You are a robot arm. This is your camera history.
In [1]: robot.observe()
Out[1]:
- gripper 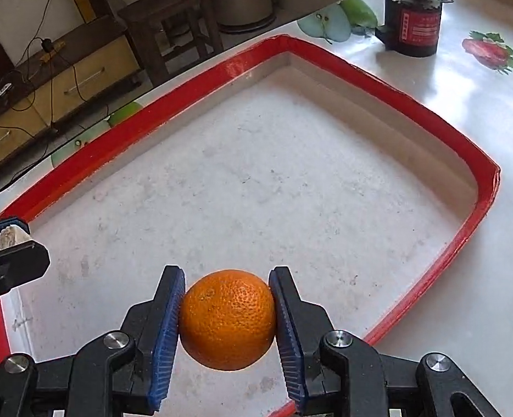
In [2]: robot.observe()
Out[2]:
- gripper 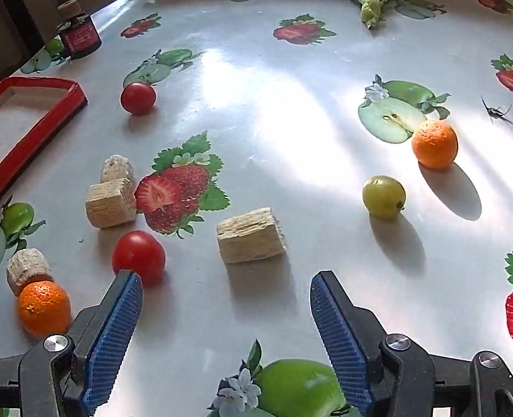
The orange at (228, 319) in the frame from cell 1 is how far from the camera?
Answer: The depth is 9.9 cm.
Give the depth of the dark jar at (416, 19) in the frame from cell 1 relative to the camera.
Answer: Its depth is about 24.5 cm.
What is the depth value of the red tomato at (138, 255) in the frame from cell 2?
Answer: Estimated at 18.2 cm.
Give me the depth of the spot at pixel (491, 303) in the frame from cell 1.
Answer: It's 15.1 cm away.
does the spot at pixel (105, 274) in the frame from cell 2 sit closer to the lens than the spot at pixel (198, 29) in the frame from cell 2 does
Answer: yep
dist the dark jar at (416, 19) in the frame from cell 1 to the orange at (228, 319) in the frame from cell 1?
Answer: 29.2 cm
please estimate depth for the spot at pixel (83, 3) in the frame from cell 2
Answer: 164.9 cm.
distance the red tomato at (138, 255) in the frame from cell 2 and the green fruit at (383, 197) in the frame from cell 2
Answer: My estimate is 14.5 cm.
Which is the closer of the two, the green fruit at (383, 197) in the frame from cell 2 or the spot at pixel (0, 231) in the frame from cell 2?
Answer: The green fruit at (383, 197) in the frame from cell 2 sits closer.
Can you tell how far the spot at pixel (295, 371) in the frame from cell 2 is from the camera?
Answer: I'd say 15.8 cm.
